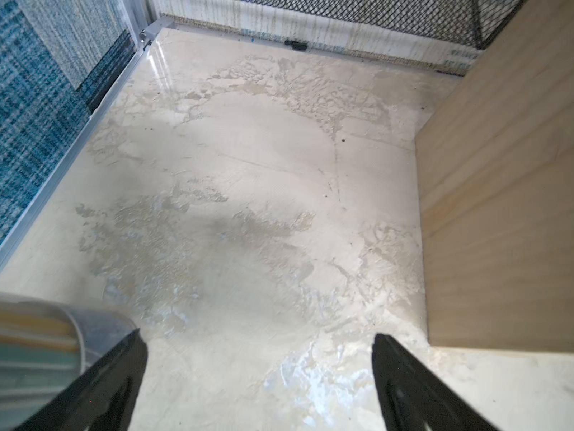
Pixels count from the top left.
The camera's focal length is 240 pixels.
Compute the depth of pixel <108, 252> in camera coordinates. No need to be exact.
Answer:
~19 cm
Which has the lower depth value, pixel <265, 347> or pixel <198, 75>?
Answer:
Pixel <265, 347>
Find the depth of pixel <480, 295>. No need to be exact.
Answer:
~16 cm
